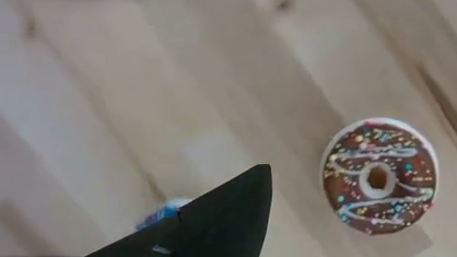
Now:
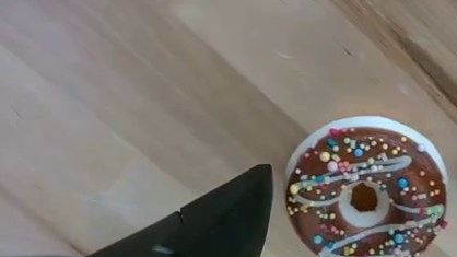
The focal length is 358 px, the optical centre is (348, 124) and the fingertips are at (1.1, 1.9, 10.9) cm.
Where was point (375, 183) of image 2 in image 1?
[388, 165]
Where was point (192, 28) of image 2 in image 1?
[285, 41]
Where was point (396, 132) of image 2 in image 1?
[409, 132]
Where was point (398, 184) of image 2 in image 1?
[405, 167]
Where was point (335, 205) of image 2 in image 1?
[357, 176]
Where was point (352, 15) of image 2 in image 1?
[393, 51]
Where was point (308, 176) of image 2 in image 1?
[345, 150]
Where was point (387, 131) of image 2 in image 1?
[403, 130]
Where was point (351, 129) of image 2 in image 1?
[380, 123]
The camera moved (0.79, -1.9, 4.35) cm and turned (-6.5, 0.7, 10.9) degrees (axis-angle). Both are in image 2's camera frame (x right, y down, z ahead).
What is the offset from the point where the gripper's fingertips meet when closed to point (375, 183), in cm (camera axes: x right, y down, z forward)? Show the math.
In image 1: (388, 165)
Lens distortion: small
Corrected for the turn = (388, 165) rotated by (6.5, -0.7, -10.9) degrees = (387, 117)
Disparity in y = 117 − 183 = -66 px
Pixels from centre = 117 − 124 = -7 px
Depth = (focal length × move down − pixels from centre × move ahead) ÷ disparity = (358 × (-1.9) − (-7) × 4.35) ÷ (-66) = (-680.2 − (-30.45)) ÷ (-66) = -649.75 ÷ (-66) = 9.8 cm
Right of the camera = (x − centre x) × depth ÷ focal length = (375 − 348) × 9.8 ÷ 358 = 0.7 cm
Down from the camera = (y − centre y) × depth ÷ focal length = (183 − 124) × 9.8 ÷ 358 = 1.6 cm
Offset = (right, down, depth) − fingertips = (0.7, 1.6, 9.8) − (1.1, 1.9, 10.9) = (-0.4, -0.3, -1.1) cm
Between the fingers? yes
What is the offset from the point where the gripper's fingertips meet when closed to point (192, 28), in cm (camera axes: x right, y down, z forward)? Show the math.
In image 1: (285, 41)
Lens distortion: small
Corrected for the turn = (285, 41) rotated by (6.5, -0.7, -10.9) degrees = (259, 11)
Disparity in x = 259 − 192 = 67 px
Pixels from centre = 259 − 348 = -89 px
Depth = (focal length × move right − pixels from centre × move ahead) ÷ disparity = (358 × 0.79 − (-89) × 4.35) ÷ 67 = (282.82 − (-387.15)) ÷ 67 = 669.97 ÷ 67 = 10.0 cm
Right of the camera = (x − centre x) × depth ÷ focal length = (192 − 348) × 10.0 ÷ 358 = -4.4 cm
Down from the camera = (y − centre y) × depth ÷ focal length = (28 − 124) × 10.0 ÷ 358 = -2.7 cm
Offset = (right, down, depth) − fingertips = (-4.4, -2.7, 10.0) − (1.1, 1.9, 10.9) = (-5.5, -4.6, -0.9) cm
Between the fingers? no
